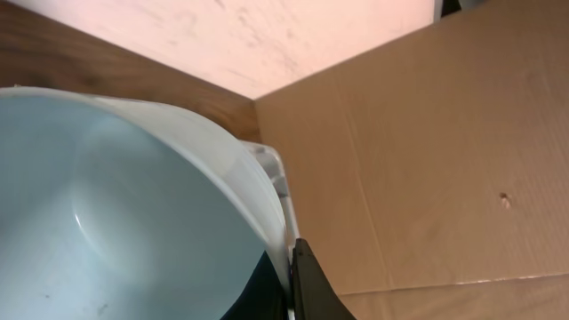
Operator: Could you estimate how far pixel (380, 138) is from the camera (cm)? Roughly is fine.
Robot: Maybe 49 cm.
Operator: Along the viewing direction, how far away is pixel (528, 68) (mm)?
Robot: Maybe 407 mm.
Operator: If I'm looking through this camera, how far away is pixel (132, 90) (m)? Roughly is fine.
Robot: Around 0.34 m.
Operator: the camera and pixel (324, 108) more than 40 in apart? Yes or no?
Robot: no
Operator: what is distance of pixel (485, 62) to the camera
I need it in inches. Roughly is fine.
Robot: 17 in.
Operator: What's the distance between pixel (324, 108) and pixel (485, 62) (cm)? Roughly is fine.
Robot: Straight line: 26 cm.
